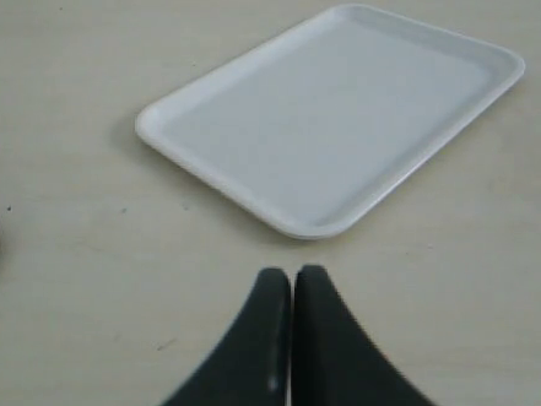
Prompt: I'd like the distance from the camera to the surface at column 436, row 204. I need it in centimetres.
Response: 36.4 centimetres

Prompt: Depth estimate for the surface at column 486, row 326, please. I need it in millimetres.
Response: 301 millimetres

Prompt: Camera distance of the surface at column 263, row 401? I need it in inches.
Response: 2.9 inches

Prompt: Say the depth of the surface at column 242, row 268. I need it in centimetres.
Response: 34.3 centimetres

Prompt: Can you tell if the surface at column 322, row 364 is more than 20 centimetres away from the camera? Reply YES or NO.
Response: NO

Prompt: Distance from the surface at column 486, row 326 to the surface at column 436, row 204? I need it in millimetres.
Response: 87 millimetres

